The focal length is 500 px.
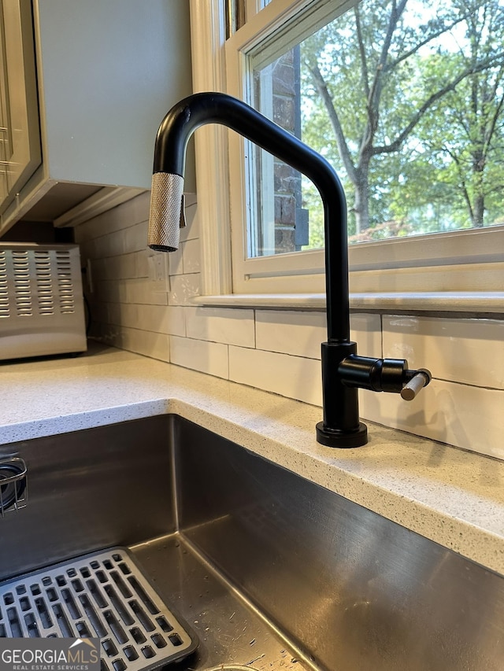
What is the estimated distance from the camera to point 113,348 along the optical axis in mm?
1714

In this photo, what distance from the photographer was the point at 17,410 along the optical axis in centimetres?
87

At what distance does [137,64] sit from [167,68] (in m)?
0.07

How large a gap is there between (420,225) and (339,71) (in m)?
0.34

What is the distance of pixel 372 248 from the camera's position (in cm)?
77

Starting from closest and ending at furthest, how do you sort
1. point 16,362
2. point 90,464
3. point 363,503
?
point 363,503 < point 90,464 < point 16,362

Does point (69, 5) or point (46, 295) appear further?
point (46, 295)

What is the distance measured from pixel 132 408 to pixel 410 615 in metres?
0.55

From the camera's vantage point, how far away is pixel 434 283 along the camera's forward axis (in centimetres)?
68

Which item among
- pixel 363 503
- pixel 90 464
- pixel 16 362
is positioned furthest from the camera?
pixel 16 362

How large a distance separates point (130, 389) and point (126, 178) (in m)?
0.44

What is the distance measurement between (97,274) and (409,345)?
1.42m

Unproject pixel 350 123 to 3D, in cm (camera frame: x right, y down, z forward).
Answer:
(17, -36, 86)

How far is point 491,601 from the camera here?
48cm

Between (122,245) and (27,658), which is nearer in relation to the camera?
(27,658)

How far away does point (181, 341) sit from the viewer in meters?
1.25

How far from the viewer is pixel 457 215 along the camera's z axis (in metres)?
0.68

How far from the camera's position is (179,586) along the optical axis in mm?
834

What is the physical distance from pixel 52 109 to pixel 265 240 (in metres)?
0.48

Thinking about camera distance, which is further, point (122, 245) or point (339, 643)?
point (122, 245)

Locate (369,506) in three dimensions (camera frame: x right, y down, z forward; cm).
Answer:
(12, 18, 53)

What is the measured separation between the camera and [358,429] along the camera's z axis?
633 mm

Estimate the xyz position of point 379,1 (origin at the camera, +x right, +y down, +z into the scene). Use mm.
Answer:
(199, -523, 788)
